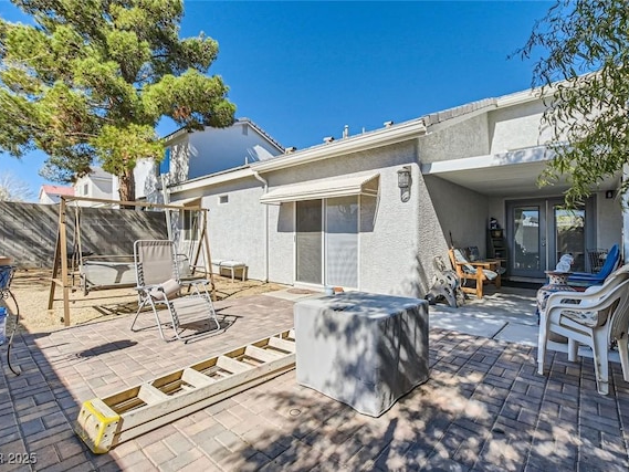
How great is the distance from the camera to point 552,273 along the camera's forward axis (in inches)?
249

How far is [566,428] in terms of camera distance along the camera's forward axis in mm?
3034

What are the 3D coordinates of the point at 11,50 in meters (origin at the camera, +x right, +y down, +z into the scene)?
(-10.10, -6.21, 11.44)

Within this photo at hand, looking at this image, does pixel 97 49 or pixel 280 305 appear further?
pixel 97 49

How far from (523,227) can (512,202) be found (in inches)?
38.8

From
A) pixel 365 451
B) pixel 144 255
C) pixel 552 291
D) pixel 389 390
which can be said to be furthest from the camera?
pixel 144 255

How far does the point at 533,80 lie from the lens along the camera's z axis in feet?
13.4

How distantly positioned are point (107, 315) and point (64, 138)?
29.1 ft

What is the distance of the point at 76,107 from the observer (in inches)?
487

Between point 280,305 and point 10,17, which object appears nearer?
point 280,305

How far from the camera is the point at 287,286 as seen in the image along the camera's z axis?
36.0 feet

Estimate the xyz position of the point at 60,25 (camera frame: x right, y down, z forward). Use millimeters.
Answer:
(-9477, -7859, 12706)

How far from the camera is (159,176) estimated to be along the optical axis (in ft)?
61.5

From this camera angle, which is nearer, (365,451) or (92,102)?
(365,451)

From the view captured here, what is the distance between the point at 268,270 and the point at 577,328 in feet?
30.5

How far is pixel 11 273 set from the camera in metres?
4.40

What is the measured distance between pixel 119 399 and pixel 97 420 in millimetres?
544

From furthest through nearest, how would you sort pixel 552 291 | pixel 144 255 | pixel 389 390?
pixel 144 255
pixel 552 291
pixel 389 390

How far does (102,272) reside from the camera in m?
8.13

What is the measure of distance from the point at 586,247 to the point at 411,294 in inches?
281

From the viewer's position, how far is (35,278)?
12.7m

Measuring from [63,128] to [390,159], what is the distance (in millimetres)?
12143

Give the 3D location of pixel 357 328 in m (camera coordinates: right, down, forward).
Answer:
(0.46, 0.98, 3.43)
